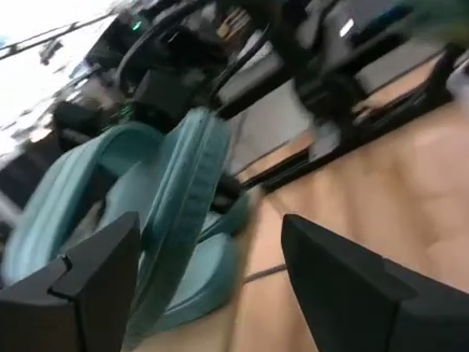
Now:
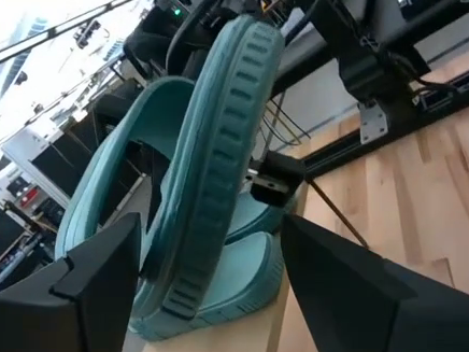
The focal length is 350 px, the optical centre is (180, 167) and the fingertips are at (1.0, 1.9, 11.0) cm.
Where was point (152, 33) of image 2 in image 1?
[111, 49]
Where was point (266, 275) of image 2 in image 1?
[219, 277]
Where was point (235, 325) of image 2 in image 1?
[192, 327]
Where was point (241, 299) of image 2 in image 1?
[197, 301]
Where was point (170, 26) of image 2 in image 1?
[128, 38]
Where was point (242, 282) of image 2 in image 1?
[198, 284]
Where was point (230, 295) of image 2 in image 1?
[186, 297]
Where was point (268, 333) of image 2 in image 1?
[221, 334]
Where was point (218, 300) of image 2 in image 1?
[175, 304]
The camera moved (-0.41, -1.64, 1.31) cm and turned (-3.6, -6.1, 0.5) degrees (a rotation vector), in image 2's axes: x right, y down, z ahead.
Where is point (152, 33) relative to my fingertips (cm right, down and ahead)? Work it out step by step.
Match in image 1: (111, 49)
Lens distortion: small
With the camera's turn undone = (111, 49) rotated by (3.6, 6.1, -0.5) degrees = (147, 26)
Disparity in y = 26 - 33 = -7 px, too small to triangulate
Depth by eye: about 32.0 cm
Right of the camera = (x - centre x) * depth / focal length = (152 - 180) * 32.0 / 350 = -2.6 cm
Down from the camera = (y - centre y) * depth / focal length = (33 - 167) * 32.0 / 350 = -12.3 cm
From the fingertips = (right, down, depth) - fingertips = (-2.6, -12.3, 32.0) - (1.0, 1.9, 11.0) = (-3.6, -14.2, 21.0) cm
Between the fingers? no
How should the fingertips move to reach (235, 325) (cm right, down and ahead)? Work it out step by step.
Match in image 1: (192, 327)
Lens distortion: small
With the camera's turn undone = (192, 327) rotated by (3.6, 6.1, -0.5) degrees = (230, 302)
Disparity in y = 302 - 325 = -23 px
Pixels from centre = 302 - 167 = 135 px
Depth = (focal length * move down - pixels from centre * move ahead) / disparity = (350 * (-1.64) - 135 * 1.31) / (-23) = (-574 - 176.85) / (-23) = -750.85 / (-23) = 32.6 cm
Right of the camera = (x - centre x) * depth / focal length = (235 - 180) * 32.6 / 350 = 5.1 cm
Down from the camera = (y - centre y) * depth / focal length = (325 - 167) * 32.6 / 350 = 14.7 cm
From the fingertips = (right, down, depth) - fingertips = (5.1, 14.7, 32.6) - (1.0, 1.9, 11.0) = (4.1, 12.8, 21.6) cm
Between the fingers? no
